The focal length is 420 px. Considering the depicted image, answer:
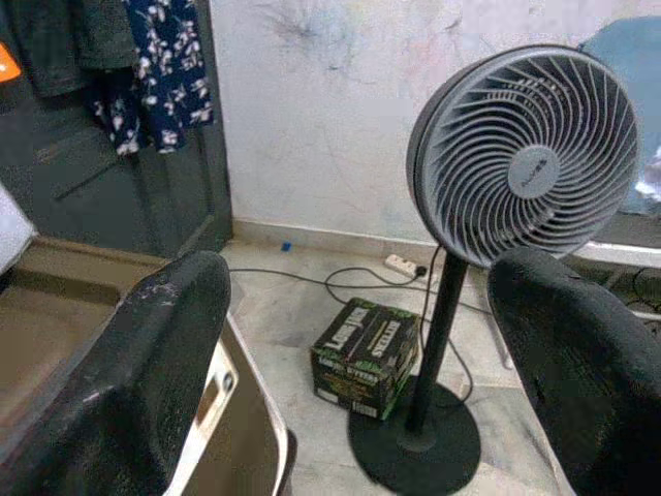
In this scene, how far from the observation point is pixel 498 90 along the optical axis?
17.91 inches

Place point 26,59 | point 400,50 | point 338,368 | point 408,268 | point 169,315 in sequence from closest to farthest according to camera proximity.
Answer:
point 169,315
point 26,59
point 338,368
point 400,50
point 408,268

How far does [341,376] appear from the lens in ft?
3.018

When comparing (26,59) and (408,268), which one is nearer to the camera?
(26,59)

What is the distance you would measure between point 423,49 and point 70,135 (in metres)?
0.861

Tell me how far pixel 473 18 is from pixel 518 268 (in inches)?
46.02

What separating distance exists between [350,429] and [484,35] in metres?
1.018

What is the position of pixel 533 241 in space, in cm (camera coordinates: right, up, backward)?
(25.0, 1.0, -52.2)

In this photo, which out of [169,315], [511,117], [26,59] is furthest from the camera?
[26,59]

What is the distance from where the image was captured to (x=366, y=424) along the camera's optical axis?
3.050 ft

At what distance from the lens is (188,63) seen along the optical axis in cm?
95.5

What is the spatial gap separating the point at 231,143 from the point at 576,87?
105.4 centimetres

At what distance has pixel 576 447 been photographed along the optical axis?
0.069 m

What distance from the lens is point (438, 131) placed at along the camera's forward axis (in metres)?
0.463

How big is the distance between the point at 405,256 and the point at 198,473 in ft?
4.024

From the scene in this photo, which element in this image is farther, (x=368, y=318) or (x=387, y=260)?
(x=387, y=260)

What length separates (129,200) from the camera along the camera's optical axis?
0.920 m

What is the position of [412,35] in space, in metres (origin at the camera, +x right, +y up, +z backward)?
(0.208, 0.560, -1.093)

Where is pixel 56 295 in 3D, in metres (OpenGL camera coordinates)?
(-0.170, -0.028, -0.257)

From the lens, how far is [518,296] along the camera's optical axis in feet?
0.295

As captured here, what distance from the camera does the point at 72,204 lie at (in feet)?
2.513

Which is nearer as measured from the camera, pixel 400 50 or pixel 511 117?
pixel 511 117

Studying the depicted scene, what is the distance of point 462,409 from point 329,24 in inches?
40.22
